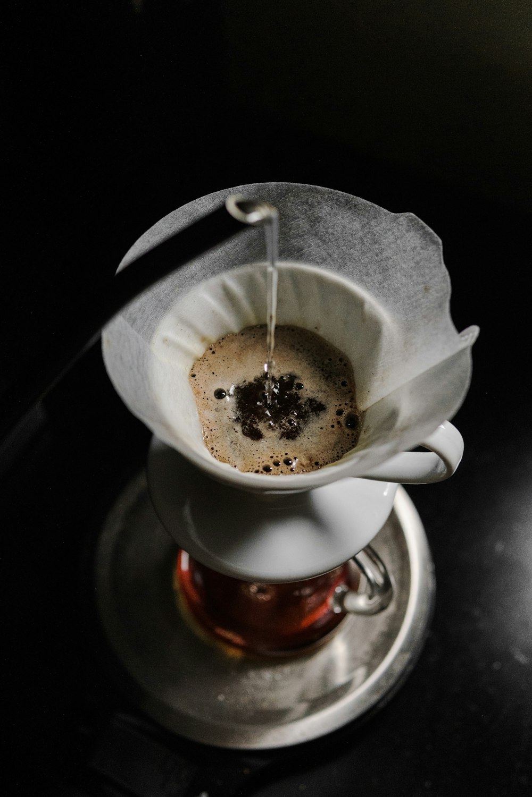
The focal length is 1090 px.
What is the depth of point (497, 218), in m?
0.60
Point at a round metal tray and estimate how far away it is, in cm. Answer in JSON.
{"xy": [242, 680], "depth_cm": 53.3}
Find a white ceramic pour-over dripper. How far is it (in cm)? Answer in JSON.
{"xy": [345, 311], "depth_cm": 42.3}
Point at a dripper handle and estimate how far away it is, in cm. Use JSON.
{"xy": [424, 460], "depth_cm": 40.7}
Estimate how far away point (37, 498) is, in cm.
55.2
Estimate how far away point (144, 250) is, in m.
0.41
